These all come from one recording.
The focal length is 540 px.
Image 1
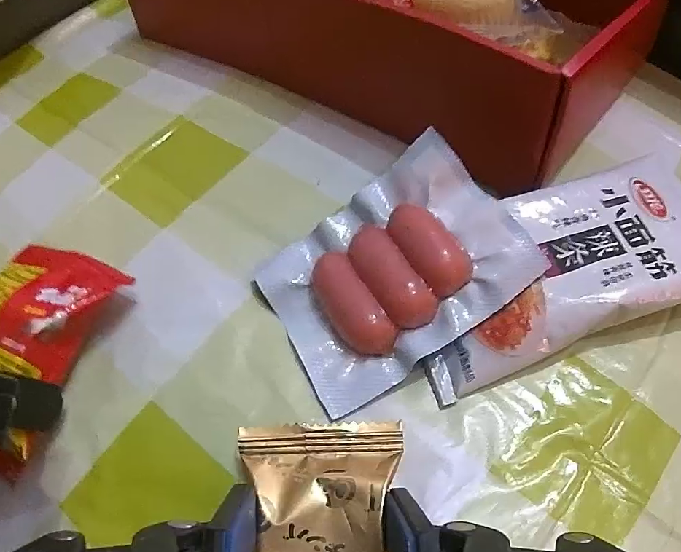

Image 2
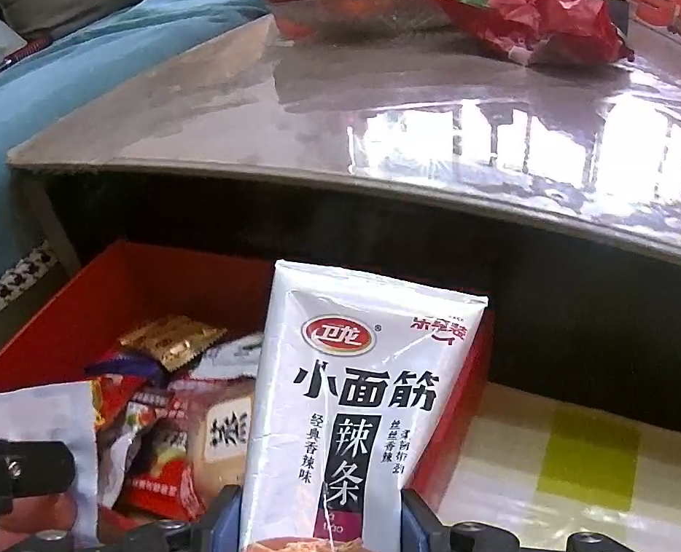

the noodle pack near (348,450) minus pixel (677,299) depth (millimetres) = -86
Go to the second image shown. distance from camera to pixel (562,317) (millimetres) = 267
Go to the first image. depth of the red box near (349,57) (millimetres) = 234
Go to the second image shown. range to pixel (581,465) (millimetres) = 267
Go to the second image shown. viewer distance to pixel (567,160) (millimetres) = 263
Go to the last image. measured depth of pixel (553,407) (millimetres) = 301
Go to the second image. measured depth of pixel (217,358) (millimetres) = 297
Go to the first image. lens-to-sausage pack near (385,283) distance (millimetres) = 187
